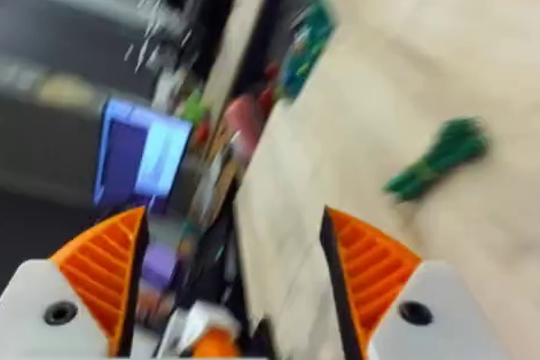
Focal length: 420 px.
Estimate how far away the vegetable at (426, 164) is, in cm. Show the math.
Actual span ≈ 9.9 cm
Edges: (386, 191), (481, 128)
Apparent span = √((481 − 386)² + (191 − 128)²) = 114 px
Distance = focal length × actual span / apparent span = 420 × 9.9 / 114 = 36.5 cm
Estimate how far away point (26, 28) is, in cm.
265.1
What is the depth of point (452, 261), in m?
0.342
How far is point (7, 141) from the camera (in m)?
2.371
